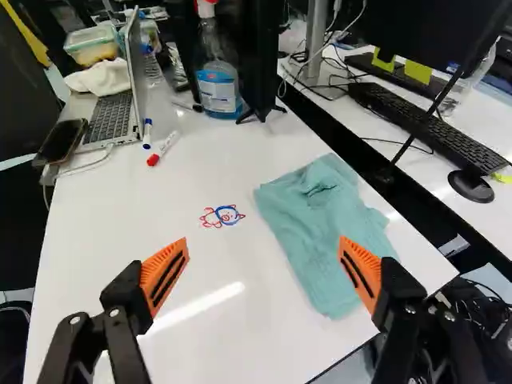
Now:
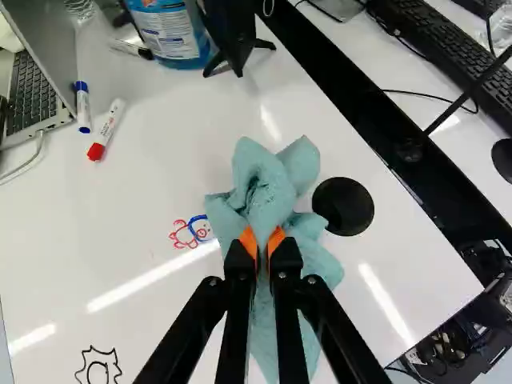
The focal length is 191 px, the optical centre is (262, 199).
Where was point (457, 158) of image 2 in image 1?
[420, 180]
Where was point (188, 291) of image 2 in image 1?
[211, 258]
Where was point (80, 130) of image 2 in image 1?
[143, 145]
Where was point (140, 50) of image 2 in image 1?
[194, 105]
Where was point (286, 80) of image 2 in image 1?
[293, 129]
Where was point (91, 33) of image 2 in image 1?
[157, 93]
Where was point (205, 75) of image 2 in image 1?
[237, 123]
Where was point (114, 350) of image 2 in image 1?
hidden
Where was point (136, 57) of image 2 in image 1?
[190, 110]
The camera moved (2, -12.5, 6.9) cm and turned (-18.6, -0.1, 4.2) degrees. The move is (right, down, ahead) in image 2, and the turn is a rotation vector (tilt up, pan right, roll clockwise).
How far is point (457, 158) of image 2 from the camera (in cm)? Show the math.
In image 1: (420, 180)
Lens distortion: small
Corrected for the turn = (420, 180) rotated by (18.6, 0.1, -4.2) degrees = (432, 99)
Shift in y = 99 − 158 = -59 px
Pixels from centre = 99 − 199 = -100 px
Depth = (focal length × move down − pixels from centre × move ahead) ÷ shift = (191 × (-12.5) − (-100) × 6.9) ÷ (-59) = (-2387.5 − (-690)) ÷ (-59) = -1697.5 ÷ (-59) = 28.8 cm
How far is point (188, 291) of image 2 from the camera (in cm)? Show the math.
In image 1: (211, 258)
Lens distortion: small
Corrected for the turn = (211, 258) rotated by (18.6, 0.1, -4.2) degrees = (216, 198)
Shift in y = 198 − 291 = -93 px
Pixels from centre = 198 − 199 = -1 px
Depth = (focal length × move down − pixels from centre × move ahead) ÷ shift = (191 × (-12.5) − (-1) × 6.9) ÷ (-93) = (-2387.5 − (-6.9)) ÷ (-93) = -2380.6 ÷ (-93) = 25.6 cm
